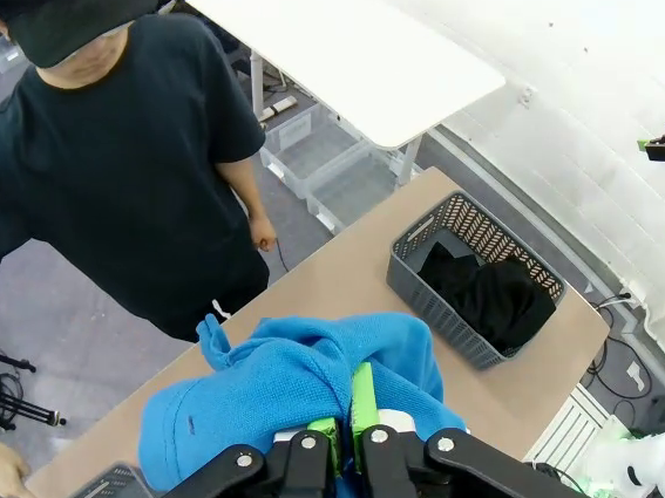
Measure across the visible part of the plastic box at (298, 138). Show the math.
Physical size: about 30.6 cm
Edges: (283, 123), (327, 165)
Size in the image = sqrt((327 - 283)^2 + (165 - 123)^2) = 61 px
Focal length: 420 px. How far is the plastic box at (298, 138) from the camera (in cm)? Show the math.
Depth = focal length * physical size / size in the image = 420 * 30.6 / 61 = 210.7 cm
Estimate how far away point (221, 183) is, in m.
0.751
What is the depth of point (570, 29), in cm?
135.3
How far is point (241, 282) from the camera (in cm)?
98.6
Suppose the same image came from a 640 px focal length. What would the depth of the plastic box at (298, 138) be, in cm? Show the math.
Depth = focal length * physical size / size in the image = 640 * 30.6 / 61 = 321.0 cm
